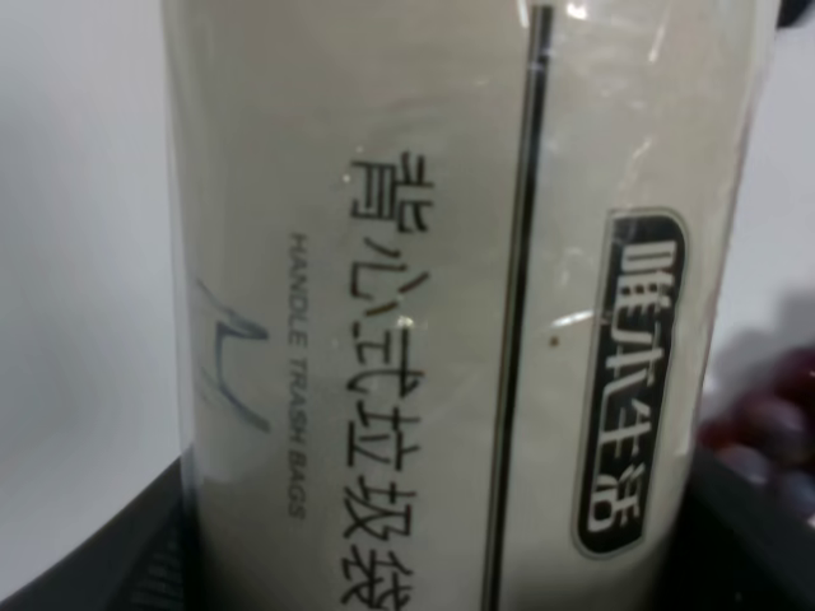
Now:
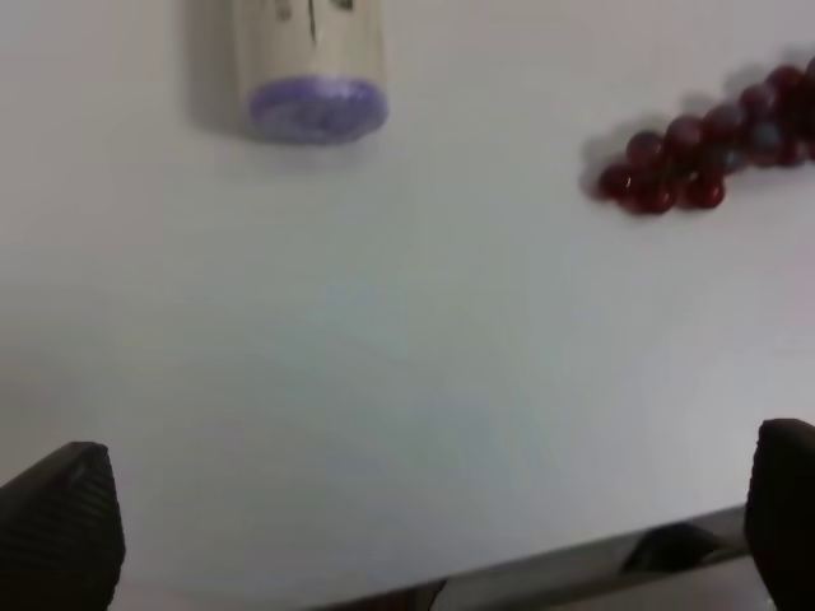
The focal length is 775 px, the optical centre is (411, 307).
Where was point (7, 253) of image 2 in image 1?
out of view
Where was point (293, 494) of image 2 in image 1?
out of view
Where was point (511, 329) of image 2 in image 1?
out of view
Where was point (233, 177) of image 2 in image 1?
out of view
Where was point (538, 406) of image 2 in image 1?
out of view
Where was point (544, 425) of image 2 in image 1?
out of view
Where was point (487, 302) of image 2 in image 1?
out of view
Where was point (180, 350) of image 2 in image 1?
out of view
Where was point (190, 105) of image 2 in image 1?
out of view
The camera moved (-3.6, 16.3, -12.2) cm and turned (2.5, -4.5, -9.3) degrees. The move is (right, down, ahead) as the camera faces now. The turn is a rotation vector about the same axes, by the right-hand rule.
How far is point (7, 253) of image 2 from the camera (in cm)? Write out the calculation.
Match in image 1: out of view, so can't triangulate
Estimated depth ~ 34.6 cm
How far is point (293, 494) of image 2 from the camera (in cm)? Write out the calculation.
Match in image 1: out of view, so can't triangulate
Estimated depth ~ 35.1 cm
